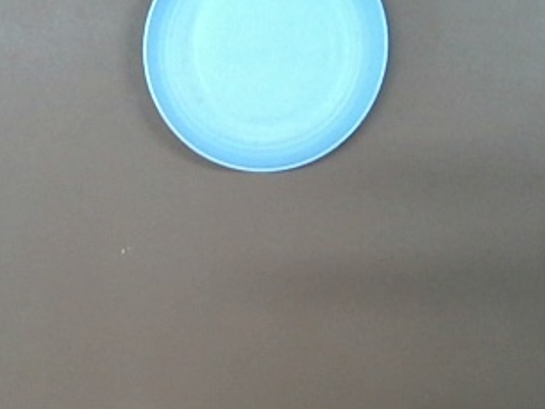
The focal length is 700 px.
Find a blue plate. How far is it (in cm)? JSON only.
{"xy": [267, 25], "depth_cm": 57.7}
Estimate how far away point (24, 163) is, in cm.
62.3
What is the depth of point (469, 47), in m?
0.579
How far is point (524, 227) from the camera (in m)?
0.609
